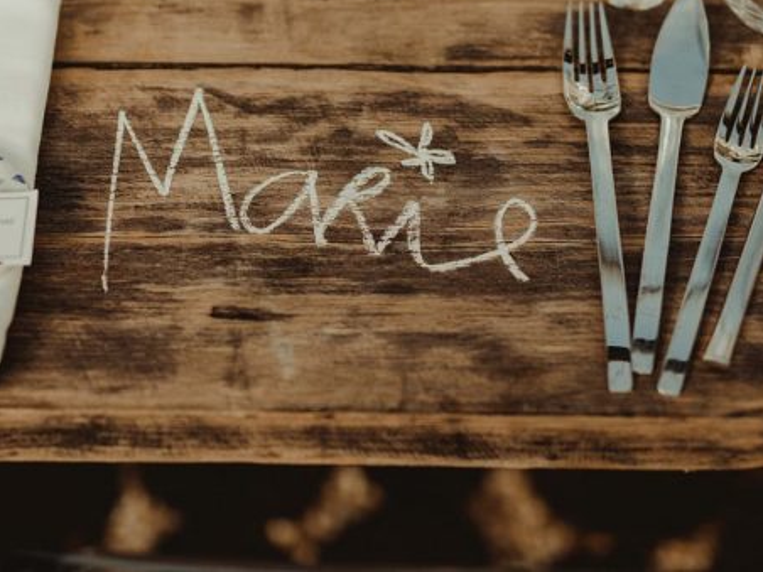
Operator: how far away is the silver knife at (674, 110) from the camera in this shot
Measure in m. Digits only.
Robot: 0.905
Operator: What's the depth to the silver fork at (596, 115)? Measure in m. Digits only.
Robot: 0.907
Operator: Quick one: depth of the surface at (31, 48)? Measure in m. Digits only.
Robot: 0.912
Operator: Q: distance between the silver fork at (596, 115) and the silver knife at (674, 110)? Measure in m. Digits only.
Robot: 0.035
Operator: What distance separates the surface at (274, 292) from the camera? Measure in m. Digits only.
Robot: 0.842
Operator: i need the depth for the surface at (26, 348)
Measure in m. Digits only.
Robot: 0.820
